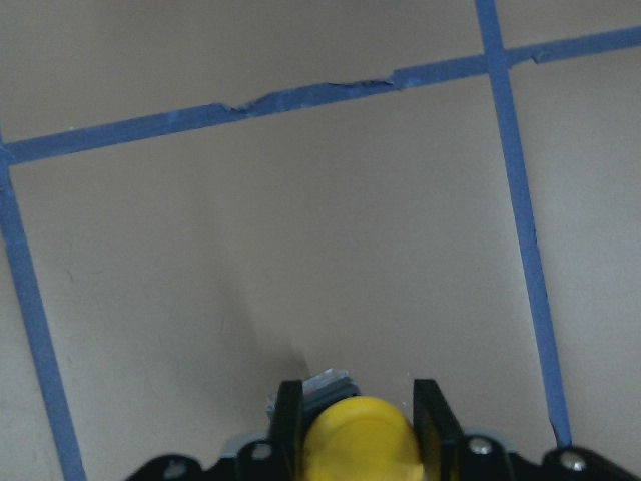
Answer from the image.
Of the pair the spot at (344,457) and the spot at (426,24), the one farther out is the spot at (426,24).
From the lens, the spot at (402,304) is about 9.0 in away.
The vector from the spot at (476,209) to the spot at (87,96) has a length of 7.4 in.
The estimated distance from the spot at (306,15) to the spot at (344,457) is 7.3 in.
